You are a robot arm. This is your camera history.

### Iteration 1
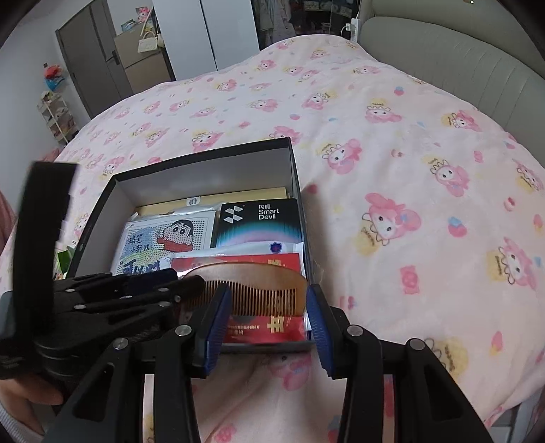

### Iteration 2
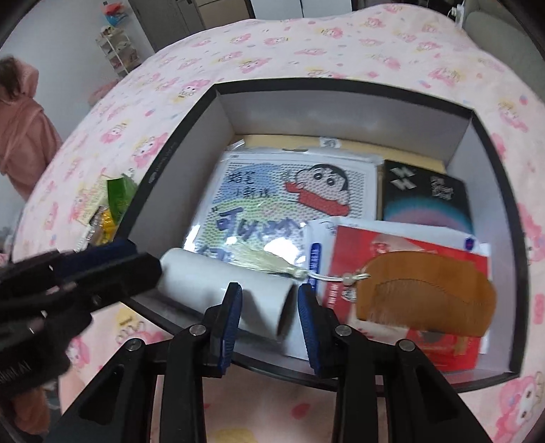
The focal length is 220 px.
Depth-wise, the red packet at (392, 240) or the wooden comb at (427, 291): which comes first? The wooden comb.
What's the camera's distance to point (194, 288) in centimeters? 13.4cm.
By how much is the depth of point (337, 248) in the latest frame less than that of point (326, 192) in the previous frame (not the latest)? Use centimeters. 18.1cm.
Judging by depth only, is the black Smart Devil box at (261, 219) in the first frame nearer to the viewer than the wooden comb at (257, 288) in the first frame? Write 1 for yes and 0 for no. 0
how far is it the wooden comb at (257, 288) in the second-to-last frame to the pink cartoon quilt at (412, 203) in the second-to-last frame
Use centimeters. 22.5cm.
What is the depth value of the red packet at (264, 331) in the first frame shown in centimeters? 17.3cm.
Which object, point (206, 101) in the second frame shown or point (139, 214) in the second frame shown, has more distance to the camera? Point (206, 101) in the second frame shown.
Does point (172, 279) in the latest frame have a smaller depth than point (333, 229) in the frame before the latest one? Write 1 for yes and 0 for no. 1
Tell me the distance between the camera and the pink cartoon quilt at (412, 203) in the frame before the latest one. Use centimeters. 24.6cm.
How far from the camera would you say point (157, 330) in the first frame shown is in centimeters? 9.0cm.
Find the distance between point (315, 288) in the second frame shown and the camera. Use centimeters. 12.9cm.
